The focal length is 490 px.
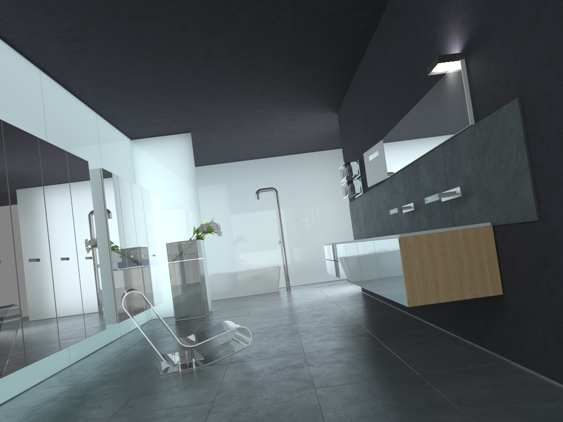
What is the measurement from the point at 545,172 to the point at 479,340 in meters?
1.92

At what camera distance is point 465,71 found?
152 inches

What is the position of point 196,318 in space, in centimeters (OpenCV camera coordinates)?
(-161, 183, 918)

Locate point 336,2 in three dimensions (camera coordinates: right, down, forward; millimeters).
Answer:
(628, -2493, 5542)

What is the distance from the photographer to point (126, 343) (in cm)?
728

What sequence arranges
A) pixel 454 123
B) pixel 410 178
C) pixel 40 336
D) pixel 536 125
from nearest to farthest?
pixel 536 125, pixel 454 123, pixel 40 336, pixel 410 178

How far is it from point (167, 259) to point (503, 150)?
7.09m

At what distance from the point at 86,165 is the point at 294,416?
4591mm

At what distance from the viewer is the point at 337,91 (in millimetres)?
8814

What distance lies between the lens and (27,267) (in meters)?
4.51

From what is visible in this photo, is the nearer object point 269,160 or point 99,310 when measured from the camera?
point 99,310

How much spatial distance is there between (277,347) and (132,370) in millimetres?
1603

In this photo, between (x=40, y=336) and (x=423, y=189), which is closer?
(x=40, y=336)

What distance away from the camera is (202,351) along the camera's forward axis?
230 inches

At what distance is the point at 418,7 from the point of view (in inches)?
187

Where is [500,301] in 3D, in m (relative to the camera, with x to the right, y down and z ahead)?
(1.71, 0.63, 3.80)

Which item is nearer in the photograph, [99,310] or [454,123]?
[454,123]

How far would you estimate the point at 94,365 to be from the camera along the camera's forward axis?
19.2ft

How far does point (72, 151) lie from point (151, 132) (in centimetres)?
305

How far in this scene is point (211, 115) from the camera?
366 inches

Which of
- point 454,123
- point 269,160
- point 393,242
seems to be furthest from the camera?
point 269,160

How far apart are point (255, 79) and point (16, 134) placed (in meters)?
3.95

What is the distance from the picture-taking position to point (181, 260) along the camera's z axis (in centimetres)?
931
